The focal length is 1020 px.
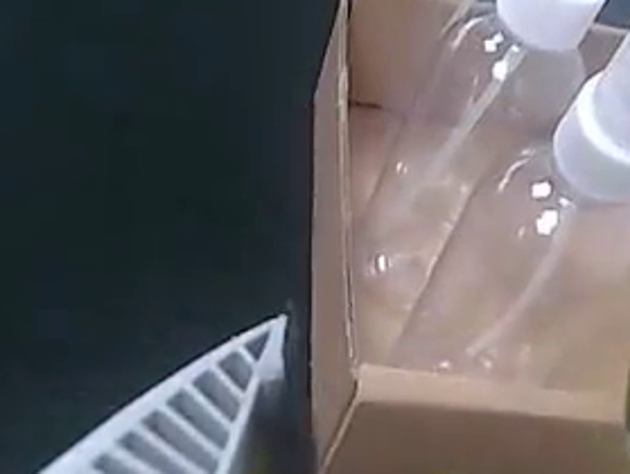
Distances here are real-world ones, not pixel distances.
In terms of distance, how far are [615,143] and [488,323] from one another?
0.237 ft

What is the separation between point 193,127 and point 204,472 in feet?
0.81

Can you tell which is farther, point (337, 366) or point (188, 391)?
point (337, 366)

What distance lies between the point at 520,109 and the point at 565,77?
0.01 m

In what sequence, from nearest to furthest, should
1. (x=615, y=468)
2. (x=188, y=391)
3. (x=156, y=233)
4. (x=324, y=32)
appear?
(x=188, y=391), (x=615, y=468), (x=156, y=233), (x=324, y=32)

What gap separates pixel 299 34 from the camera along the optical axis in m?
0.38

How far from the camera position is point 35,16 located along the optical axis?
13.89 inches

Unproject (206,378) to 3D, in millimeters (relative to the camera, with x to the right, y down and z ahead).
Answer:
(-12, 15, 115)

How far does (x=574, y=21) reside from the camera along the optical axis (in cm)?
23.1

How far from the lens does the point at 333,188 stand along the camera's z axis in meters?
0.29

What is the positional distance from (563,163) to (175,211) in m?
0.15

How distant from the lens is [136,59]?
35.2cm

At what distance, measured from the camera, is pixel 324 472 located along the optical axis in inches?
10.33

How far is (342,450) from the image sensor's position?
253 mm

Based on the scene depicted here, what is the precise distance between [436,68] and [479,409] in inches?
3.56

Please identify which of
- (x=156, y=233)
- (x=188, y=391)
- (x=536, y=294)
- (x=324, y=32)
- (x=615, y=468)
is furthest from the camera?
(x=324, y=32)

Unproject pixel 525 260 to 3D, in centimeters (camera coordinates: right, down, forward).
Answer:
(4.7, 0.5, 22.9)

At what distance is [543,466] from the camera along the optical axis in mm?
264

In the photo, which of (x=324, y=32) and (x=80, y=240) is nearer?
(x=80, y=240)

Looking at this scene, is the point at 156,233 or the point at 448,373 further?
the point at 156,233

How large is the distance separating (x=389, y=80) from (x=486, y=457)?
5.57 inches

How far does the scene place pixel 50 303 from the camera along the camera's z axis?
28.8cm

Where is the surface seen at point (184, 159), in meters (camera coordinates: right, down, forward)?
(-0.042, -0.025, 0.330)
